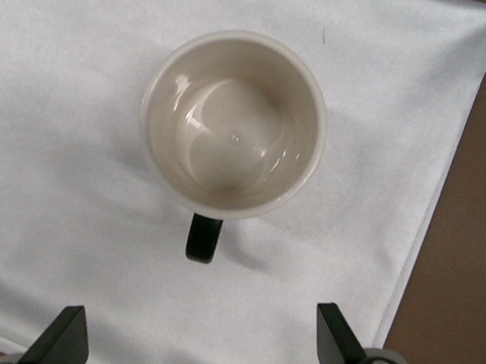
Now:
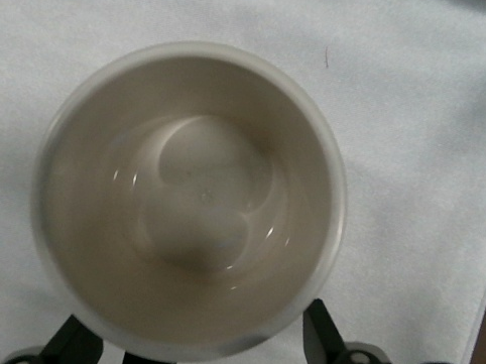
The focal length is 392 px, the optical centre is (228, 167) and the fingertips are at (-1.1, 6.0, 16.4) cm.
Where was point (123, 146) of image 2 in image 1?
[180, 100]
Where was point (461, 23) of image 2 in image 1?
[423, 10]
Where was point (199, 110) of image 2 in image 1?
[231, 75]
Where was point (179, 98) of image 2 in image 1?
[220, 65]
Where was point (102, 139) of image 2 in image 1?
[171, 92]
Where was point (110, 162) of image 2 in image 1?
[172, 112]
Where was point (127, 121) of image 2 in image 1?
[186, 80]
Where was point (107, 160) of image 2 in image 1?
[171, 110]
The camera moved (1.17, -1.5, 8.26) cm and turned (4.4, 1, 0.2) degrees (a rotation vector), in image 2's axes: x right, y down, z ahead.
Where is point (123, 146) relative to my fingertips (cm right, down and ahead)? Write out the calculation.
Same point in image 1: (180, 100)
Lens distortion: small
With the camera's turn undone = (180, 100) rotated by (-4.4, -1, -0.2) degrees = (173, 131)
Disparity in x = 173 - 123 = 50 px
Pixels from centre = 173 - 228 = -55 px
Depth = (focal length · move right - pixels from centre · move ahead) / disparity = (392 · 1.17 - (-55) · 8.26) / 50 = (458.64 - (-454.3)) / 50 = 912.94 / 50 = 18.3 cm
Right of the camera = (x - centre x) · depth / focal length = (123 - 228) · 18.3 / 392 = -4.9 cm
Down from the camera = (y - centre y) · depth / focal length = (146 - 167) · 18.3 / 392 = -1.0 cm
Offset = (right, down, depth) - fingertips = (-4.9, -1.0, 18.3) - (-1.1, 6.0, 16.4) = (-3.8, -7.0, 1.9) cm
Would closing now pinch that exact spot? no
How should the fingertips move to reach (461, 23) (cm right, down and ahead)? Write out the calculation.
Same point in image 1: (423, 10)
Lens distortion: small
With the camera's turn undone = (423, 10) rotated by (-4.4, -1, -0.2) degrees = (409, 44)
Disparity in x = 409 - 461 = -52 px
Pixels from centre = 409 - 228 = 181 px
Depth = (focal length · move right - pixels from centre · move ahead) / disparity = (392 · 1.17 - 181 · 8.26) / (-52) = (458.64 - 1495.06) / (-52) = -1036.42 / (-52) = 19.9 cm
Right of the camera ≈ 12.0 cm
Down from the camera ≈ -7.5 cm
Offset = (right, down, depth) - fingertips = (12.0, -7.5, 19.9) - (-1.1, 6.0, 16.4) = (13.1, -13.5, 3.5) cm
Would closing now pinch that exact spot? no
